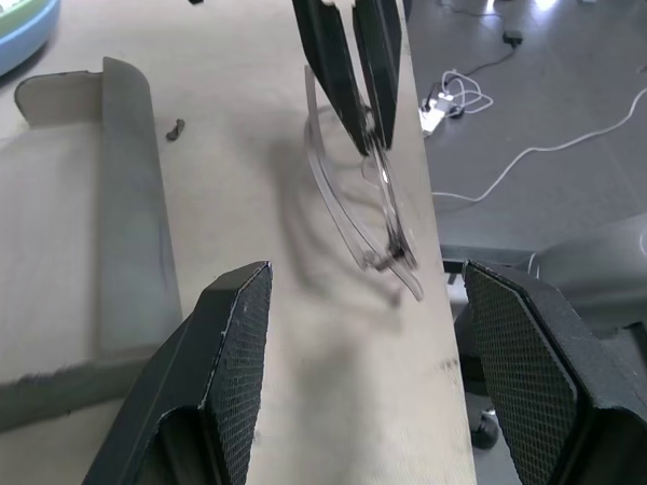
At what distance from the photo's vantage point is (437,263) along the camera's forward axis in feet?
0.539

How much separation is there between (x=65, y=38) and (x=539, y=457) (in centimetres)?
33.2

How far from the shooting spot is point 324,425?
126 millimetres

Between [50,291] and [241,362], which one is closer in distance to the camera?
[241,362]

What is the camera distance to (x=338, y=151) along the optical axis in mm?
205

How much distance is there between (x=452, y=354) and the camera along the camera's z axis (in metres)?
0.141

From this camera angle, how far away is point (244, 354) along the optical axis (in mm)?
79

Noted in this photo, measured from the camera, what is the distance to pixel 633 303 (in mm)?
338

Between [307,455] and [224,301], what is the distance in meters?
0.068

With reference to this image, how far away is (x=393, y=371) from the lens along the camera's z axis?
137 millimetres

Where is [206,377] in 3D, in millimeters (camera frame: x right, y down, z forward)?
(-17, 20, 63)

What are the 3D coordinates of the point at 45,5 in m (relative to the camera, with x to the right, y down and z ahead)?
(-0.157, -0.134, 0.235)

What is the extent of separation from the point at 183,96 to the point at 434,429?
207mm

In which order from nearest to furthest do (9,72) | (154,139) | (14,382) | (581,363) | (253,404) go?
(581,363) < (253,404) < (14,382) < (154,139) < (9,72)

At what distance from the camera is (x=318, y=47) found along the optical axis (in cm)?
14.1

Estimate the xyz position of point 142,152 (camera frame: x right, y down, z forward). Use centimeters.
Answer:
(-7.2, -3.6, 16.8)

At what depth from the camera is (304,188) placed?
0.622ft

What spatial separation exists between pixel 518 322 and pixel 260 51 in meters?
0.247

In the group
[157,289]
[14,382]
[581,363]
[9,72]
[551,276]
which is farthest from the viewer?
[551,276]

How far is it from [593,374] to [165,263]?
0.132m

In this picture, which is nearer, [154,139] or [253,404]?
[253,404]

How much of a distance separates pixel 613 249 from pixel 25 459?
15.82 inches

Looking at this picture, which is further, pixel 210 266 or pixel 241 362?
pixel 210 266
